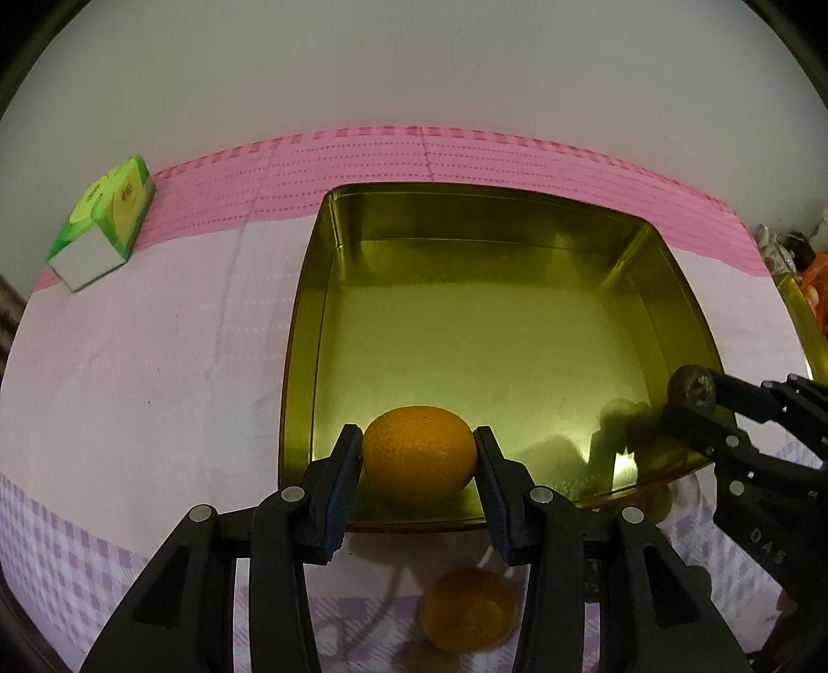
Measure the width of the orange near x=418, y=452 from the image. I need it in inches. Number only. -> 1.5
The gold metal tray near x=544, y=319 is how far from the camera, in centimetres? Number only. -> 19.0
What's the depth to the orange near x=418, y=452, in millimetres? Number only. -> 98
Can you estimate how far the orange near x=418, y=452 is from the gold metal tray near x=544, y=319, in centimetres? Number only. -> 13.3
